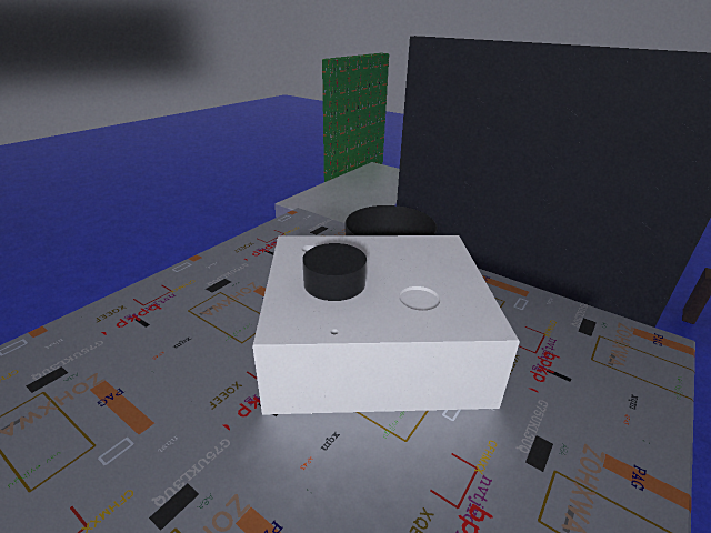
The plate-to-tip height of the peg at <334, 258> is 0.9 inches.
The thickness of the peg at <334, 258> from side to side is 2.0 inches.
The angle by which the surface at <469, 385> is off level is 90 degrees.
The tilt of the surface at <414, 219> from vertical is 2 degrees.
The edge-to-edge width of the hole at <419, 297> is 1.3 inches.
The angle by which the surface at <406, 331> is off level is 0 degrees.
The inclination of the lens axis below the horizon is 31 degrees.
